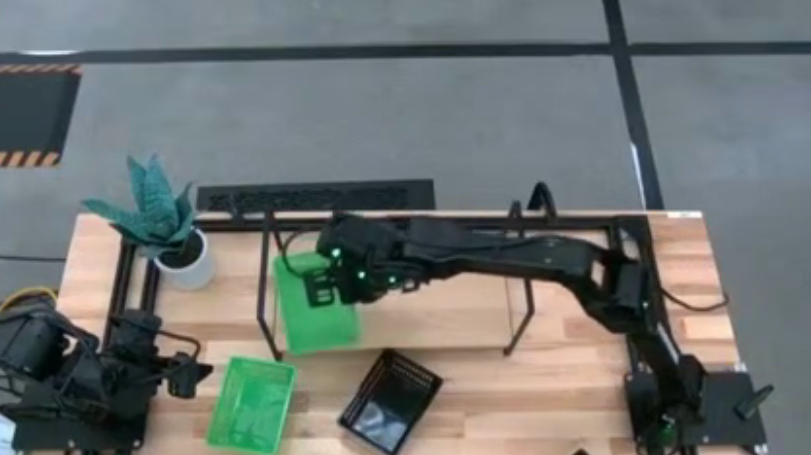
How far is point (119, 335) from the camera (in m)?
0.839
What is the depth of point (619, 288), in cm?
74.0
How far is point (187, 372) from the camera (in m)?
0.800
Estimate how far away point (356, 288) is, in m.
0.900
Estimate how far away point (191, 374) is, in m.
0.804
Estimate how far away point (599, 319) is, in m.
0.744
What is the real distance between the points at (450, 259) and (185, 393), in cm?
38.0
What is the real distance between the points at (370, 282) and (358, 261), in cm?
6.3
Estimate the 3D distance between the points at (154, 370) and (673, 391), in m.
0.731
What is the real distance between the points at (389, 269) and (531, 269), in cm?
17.2
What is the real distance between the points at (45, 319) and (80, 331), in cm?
4.0
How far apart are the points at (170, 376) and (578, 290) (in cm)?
52.8
